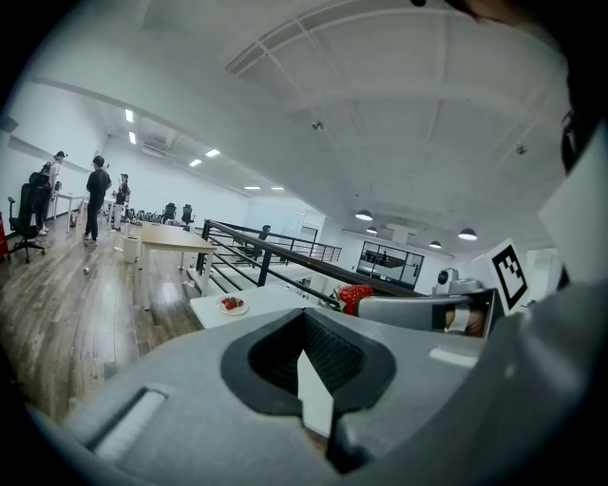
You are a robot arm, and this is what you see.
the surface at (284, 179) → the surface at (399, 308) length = 3.47 m
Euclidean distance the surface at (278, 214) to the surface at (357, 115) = 4.86 m
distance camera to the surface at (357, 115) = 2.21 m
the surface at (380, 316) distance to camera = 0.10 m
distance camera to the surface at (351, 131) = 2.67 m
